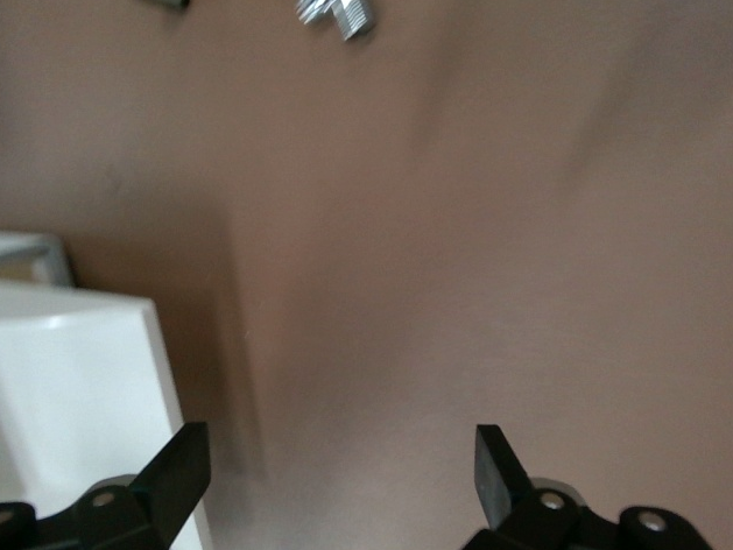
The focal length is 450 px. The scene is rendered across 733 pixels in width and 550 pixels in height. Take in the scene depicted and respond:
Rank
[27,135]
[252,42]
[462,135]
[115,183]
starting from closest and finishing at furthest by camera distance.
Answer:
[462,135] → [252,42] → [115,183] → [27,135]

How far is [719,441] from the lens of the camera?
0.836 ft

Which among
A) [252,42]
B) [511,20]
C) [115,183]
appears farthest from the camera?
[115,183]

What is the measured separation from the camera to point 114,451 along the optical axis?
39.7 cm

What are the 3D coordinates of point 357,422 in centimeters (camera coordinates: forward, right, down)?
(36.8, -0.8, 12.1)

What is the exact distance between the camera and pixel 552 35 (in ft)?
0.761

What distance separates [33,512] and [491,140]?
25.3cm

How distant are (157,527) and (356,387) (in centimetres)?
24.6

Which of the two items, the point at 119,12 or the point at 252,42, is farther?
the point at 119,12

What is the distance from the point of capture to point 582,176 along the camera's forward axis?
0.806ft

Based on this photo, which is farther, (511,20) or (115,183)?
(115,183)

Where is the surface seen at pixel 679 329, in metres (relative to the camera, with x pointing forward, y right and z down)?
(0.247, 0.174, 0.030)

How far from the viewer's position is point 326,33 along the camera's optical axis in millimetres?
282

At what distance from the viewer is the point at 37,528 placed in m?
0.104

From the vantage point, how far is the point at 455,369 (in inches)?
12.39

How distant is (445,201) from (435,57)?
83mm

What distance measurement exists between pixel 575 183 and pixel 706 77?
7.2cm

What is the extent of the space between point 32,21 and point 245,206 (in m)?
0.255

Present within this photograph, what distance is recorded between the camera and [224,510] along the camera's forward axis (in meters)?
0.487

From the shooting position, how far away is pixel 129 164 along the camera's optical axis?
391 millimetres

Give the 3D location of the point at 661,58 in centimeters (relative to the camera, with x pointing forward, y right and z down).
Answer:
(21.6, 14.2, -10.4)

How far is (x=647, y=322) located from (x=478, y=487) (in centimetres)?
16.8

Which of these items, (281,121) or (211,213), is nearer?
(281,121)
